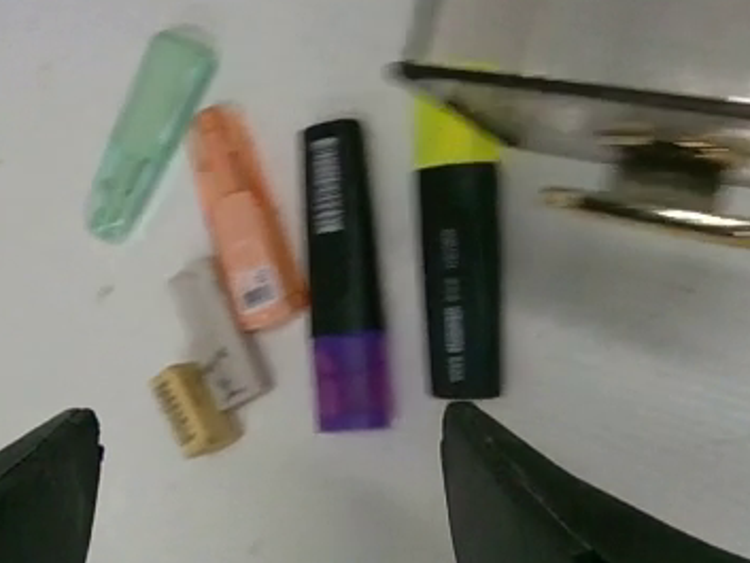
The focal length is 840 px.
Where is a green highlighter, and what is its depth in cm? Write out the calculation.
Location: (179, 62)
Edges: (99, 236), (193, 33)
Size in pixels = √((193 - 99)² + (236 - 33)²) = 224 px
Actual size ≈ 8.7 cm
Depth = focal length · actual size / size in pixels = 840 · 8.7 / 224 = 32.6 cm
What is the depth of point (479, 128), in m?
0.258
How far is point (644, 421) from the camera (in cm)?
24.6
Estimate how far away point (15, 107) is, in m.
0.373
